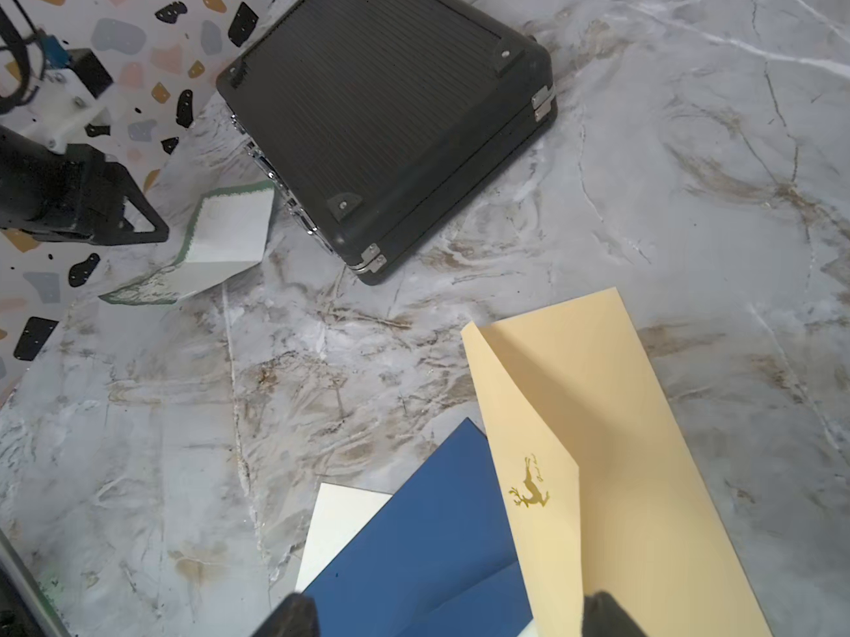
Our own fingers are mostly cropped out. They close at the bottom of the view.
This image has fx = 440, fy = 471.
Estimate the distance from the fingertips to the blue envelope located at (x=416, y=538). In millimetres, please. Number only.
197
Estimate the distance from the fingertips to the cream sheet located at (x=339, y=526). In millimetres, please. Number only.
233
